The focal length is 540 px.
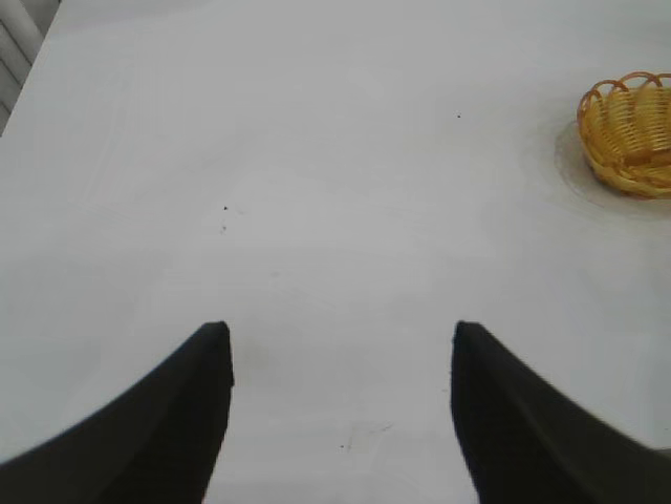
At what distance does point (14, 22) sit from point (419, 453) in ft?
1.99

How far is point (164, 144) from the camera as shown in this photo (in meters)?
0.46

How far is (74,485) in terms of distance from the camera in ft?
0.21

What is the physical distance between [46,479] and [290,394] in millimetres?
286

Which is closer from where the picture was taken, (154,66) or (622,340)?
(622,340)

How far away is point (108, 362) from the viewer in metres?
0.35

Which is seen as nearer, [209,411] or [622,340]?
[209,411]

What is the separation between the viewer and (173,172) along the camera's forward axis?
44.4 cm

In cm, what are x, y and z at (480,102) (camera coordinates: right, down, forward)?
(12.5, -12.3, 49.2)

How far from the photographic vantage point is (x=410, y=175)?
443mm

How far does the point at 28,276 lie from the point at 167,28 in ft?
0.96

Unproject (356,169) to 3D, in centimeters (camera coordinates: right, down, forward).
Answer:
(1.2, -5.6, 44.7)

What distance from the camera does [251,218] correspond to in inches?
16.47

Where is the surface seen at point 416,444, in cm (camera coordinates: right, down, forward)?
(4.4, 12.3, 32.4)

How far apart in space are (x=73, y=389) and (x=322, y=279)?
17.3cm

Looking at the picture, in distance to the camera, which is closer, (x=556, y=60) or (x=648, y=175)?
(x=648, y=175)

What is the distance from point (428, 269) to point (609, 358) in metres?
0.13

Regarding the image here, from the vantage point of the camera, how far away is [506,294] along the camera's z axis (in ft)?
1.25

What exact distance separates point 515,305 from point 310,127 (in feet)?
0.75

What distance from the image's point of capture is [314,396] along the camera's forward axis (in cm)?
34.0

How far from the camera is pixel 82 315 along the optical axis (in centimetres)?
37.1

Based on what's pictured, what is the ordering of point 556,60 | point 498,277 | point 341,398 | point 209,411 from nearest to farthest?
1. point 209,411
2. point 341,398
3. point 498,277
4. point 556,60

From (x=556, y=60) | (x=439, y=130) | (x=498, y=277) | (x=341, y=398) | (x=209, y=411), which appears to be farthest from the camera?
(x=556, y=60)
